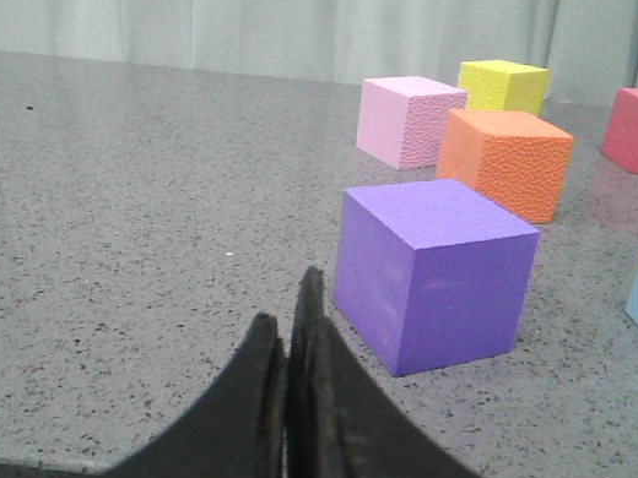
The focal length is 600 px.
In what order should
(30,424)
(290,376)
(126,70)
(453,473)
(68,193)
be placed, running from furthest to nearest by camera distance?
(126,70) → (68,193) → (30,424) → (290,376) → (453,473)

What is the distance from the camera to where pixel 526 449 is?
218 mm

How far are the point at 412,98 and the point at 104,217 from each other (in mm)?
241

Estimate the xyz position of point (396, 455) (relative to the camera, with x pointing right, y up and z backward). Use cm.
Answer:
(0.9, -2.6, -7.3)

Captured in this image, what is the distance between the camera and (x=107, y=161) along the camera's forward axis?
1.457 ft

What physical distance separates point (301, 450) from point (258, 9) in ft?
2.352

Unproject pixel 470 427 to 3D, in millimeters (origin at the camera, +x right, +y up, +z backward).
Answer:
(55, -69, -225)

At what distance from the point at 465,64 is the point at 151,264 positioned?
42.4 cm

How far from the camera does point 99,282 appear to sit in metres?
0.292

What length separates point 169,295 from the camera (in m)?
0.286

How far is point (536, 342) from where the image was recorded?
27.9cm

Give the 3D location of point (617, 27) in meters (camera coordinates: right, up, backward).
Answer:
(0.350, 0.248, -0.717)

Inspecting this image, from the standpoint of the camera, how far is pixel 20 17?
29.84 inches

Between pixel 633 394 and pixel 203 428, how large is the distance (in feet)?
0.752

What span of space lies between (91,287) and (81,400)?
80 mm

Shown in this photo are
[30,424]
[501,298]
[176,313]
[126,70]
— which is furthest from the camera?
[126,70]

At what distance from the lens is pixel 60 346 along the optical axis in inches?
9.65

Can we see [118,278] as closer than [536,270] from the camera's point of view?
Yes

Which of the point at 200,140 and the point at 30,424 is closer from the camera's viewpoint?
the point at 30,424

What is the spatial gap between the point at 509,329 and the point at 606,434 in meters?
0.053

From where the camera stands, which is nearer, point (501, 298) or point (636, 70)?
point (501, 298)

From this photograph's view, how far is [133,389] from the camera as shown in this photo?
0.226m

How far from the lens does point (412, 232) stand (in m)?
0.235
